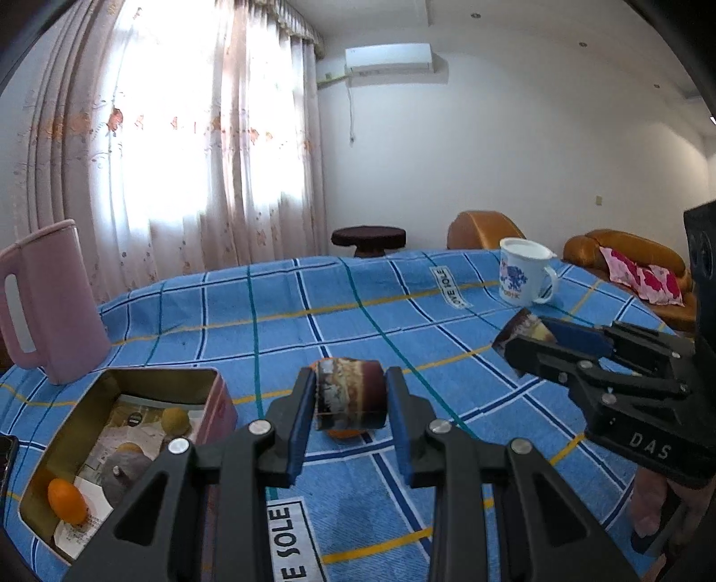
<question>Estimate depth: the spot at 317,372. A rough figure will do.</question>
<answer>Maybe 0.11 meters.</answer>
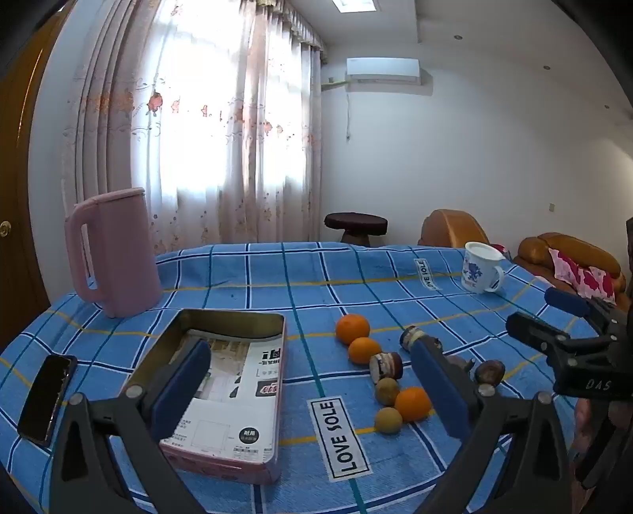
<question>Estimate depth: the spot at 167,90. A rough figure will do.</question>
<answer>Maybe 0.75 meters.</answer>
